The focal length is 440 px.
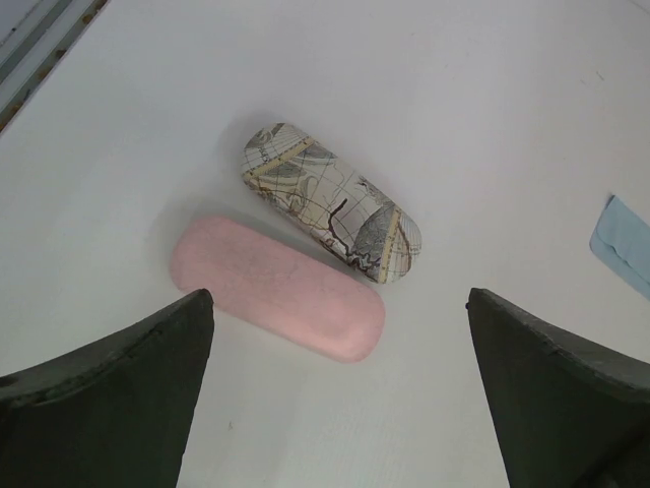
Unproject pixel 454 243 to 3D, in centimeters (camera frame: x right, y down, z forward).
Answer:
(11.7, 0.0, 39.0)

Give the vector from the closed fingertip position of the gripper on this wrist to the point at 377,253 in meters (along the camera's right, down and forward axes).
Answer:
(0.035, -0.011, 0.184)

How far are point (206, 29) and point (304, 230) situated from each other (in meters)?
0.194

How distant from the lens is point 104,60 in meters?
0.347

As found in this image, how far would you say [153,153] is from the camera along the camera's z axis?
339 millimetres

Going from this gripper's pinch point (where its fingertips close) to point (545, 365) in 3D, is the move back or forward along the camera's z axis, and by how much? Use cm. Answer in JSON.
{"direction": "back", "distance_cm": 5.9}

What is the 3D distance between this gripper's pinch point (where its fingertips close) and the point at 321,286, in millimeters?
163

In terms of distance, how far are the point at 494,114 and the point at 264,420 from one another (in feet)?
1.178

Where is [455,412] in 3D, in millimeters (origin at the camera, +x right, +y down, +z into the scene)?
(107, 138, 352)

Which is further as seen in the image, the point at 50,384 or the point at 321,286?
the point at 321,286

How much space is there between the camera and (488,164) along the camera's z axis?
422 mm

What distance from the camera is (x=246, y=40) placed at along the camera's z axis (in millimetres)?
384

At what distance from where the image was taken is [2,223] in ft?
0.987

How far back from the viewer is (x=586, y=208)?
1.450 feet

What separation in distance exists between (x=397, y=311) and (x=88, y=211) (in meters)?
0.244

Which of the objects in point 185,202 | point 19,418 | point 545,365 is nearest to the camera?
point 19,418

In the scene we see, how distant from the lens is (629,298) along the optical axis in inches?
16.87

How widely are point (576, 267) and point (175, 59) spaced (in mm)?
414

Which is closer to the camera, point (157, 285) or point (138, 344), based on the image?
point (138, 344)

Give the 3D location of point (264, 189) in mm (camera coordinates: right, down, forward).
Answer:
(-44, -40, 328)

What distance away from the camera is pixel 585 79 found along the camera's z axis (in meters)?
0.489

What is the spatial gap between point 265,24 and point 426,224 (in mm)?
228

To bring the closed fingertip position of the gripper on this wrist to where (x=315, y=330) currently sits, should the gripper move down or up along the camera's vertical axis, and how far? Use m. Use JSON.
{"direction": "down", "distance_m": 0.043}

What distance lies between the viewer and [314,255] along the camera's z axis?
0.351m

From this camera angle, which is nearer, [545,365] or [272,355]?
[545,365]

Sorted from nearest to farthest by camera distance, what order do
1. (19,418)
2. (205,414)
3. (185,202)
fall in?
(19,418) < (205,414) < (185,202)

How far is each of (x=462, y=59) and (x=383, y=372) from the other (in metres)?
0.324
